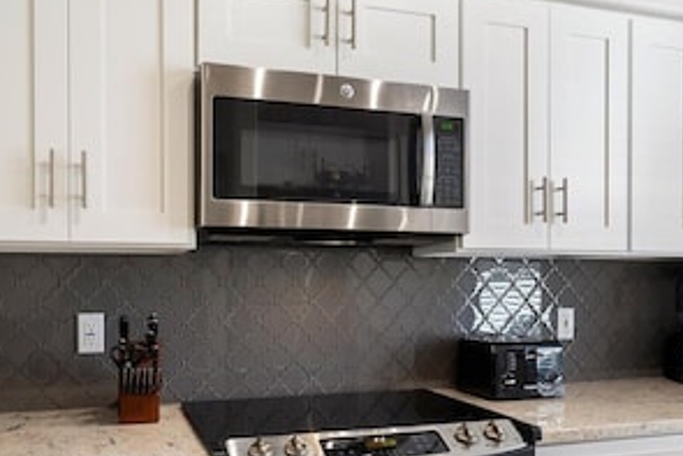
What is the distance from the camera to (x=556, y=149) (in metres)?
2.32

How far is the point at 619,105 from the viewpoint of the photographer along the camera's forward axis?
2.43 m

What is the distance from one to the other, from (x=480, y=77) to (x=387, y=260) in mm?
647

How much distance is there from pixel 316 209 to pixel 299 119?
0.24 metres

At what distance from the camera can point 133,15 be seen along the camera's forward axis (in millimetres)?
1876

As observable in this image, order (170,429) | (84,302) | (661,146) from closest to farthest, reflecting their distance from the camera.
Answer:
1. (170,429)
2. (84,302)
3. (661,146)

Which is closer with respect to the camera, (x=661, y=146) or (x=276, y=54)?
(x=276, y=54)

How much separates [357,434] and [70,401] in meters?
0.92

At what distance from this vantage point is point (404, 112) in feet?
6.71

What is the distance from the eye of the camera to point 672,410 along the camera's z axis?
6.80 feet

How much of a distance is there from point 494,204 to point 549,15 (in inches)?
24.7

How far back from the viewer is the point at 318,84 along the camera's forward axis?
1957mm

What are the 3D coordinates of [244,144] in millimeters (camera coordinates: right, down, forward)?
(-254, -209, 1881)

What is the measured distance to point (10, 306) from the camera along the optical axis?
2006 millimetres

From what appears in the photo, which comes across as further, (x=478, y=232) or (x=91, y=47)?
(x=478, y=232)

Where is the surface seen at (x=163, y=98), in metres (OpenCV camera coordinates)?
(-0.46, -0.33, 1.88)

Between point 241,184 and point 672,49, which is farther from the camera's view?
point 672,49

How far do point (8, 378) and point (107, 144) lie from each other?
2.46 feet

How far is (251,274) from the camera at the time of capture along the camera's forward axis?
2252 millimetres

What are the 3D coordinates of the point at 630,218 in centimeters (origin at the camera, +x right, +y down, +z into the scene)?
(96, -2, 242)

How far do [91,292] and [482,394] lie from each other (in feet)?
4.12

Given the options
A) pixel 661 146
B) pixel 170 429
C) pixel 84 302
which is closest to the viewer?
pixel 170 429

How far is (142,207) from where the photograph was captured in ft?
6.04
